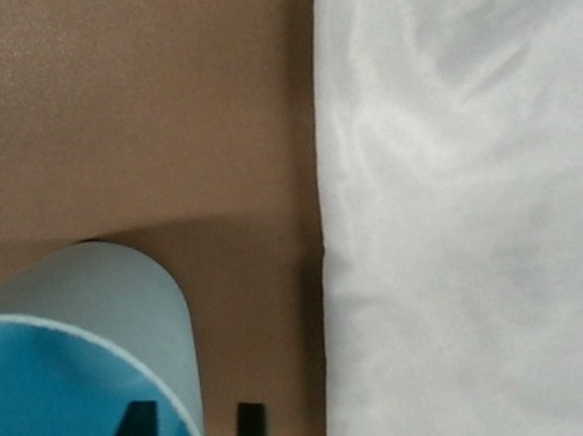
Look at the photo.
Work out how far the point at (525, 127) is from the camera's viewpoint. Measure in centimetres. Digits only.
18.8
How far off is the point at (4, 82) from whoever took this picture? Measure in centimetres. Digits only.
17.9
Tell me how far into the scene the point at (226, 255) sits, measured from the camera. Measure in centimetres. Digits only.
19.8
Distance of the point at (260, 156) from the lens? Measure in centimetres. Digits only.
19.1
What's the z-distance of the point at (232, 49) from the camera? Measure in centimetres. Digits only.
18.2
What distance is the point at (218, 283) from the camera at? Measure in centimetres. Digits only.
20.1
